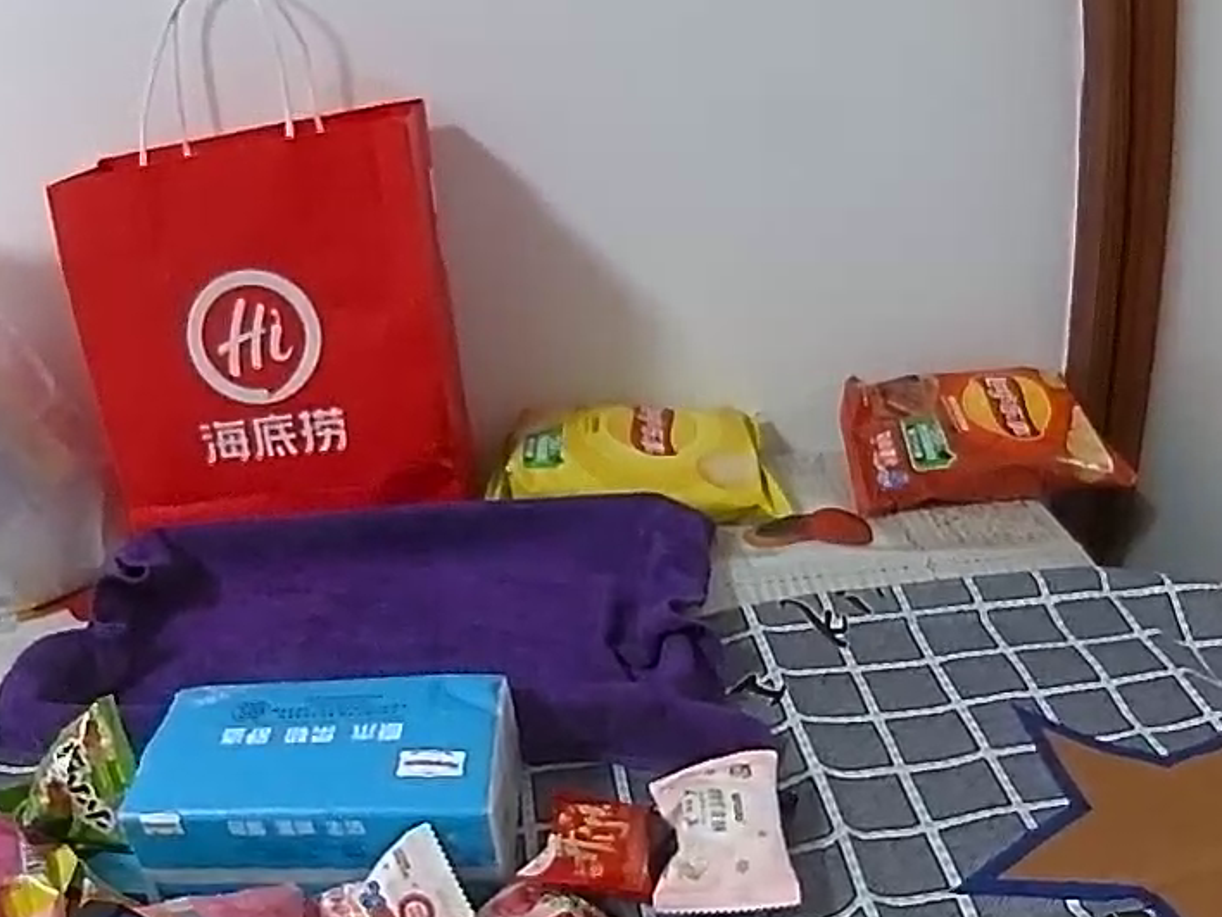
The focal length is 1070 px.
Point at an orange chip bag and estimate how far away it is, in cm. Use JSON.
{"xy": [963, 436], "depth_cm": 67.7}
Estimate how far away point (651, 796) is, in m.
0.457
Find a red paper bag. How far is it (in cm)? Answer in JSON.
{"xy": [254, 278], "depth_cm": 56.7}
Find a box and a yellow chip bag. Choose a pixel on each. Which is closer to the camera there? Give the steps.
Box: at (264, 777), depth: about 39.4 cm
Yellow chip bag: at (696, 458), depth: about 67.0 cm
Comparison: 39.4 < 67.0
Closer to the camera: box
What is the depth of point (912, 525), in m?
0.660
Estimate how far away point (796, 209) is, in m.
0.679
